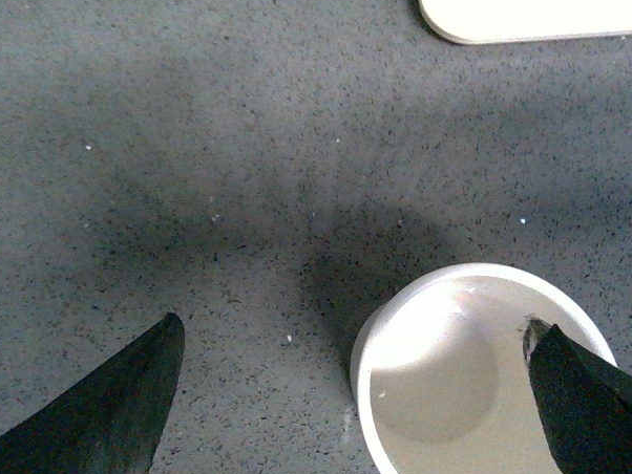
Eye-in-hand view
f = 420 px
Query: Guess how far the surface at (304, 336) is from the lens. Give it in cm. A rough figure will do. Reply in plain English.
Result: The distance from the camera to the surface at (304, 336) comes out to 22 centimeters.
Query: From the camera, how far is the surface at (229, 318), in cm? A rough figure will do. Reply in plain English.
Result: Seen from the camera, the surface at (229, 318) lies at a depth of 23 centimeters.
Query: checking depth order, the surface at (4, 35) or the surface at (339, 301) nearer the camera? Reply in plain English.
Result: Comparing the surface at (4, 35) with the surface at (339, 301), the nearer to the camera is the surface at (339, 301).
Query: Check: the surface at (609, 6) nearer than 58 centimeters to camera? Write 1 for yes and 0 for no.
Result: 1
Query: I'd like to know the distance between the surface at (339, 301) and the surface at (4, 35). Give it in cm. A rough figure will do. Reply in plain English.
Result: The 3D distance between the surface at (339, 301) and the surface at (4, 35) comes to 28 centimeters.
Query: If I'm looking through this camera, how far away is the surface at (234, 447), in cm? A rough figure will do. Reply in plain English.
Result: The surface at (234, 447) is at a depth of 21 centimeters.
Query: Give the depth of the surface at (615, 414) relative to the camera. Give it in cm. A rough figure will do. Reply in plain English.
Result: The surface at (615, 414) is at a depth of 7 centimeters.
